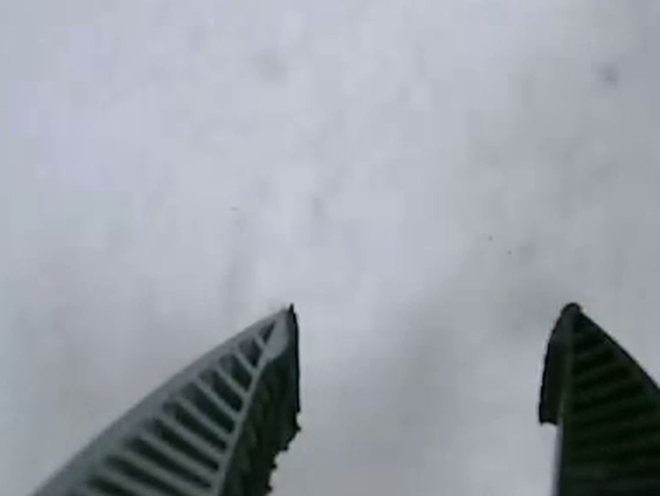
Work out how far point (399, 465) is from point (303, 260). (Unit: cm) 4.8 centimetres
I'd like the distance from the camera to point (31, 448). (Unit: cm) 18.9 centimetres
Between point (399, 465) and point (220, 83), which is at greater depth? point (220, 83)
